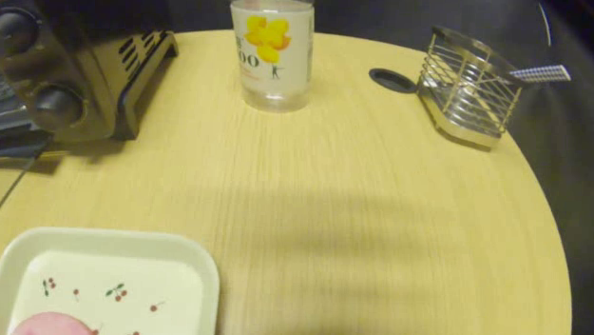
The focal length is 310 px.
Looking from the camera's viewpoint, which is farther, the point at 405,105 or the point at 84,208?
the point at 405,105

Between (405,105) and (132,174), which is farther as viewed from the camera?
(405,105)

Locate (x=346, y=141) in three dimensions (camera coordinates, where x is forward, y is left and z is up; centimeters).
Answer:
(25.0, -4.1, 2.5)

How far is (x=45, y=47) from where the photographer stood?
13.0cm

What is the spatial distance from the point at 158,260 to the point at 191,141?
117 mm

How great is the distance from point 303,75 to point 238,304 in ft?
0.674

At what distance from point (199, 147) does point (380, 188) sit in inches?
5.48

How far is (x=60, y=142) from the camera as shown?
209 mm

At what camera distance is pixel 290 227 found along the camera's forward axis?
0.184 metres

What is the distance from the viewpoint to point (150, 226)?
0.170m

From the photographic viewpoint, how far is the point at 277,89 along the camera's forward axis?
0.252 m

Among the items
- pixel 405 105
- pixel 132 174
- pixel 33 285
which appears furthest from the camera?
pixel 405 105

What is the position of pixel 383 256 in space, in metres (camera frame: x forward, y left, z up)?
(0.178, -0.056, -0.057)

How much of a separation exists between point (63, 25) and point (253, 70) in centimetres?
14.8

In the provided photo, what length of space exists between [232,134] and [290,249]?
4.65 inches

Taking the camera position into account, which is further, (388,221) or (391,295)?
(388,221)

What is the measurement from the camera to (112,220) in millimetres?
171

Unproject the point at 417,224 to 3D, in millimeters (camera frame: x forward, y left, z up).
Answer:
(200, -87, -37)

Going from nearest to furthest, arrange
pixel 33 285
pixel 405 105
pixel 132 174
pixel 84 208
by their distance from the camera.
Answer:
pixel 33 285
pixel 84 208
pixel 132 174
pixel 405 105

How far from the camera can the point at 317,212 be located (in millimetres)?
195

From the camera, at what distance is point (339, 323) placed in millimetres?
144

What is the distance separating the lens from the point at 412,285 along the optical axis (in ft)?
0.547

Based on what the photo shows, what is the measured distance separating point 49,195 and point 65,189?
0.049 feet
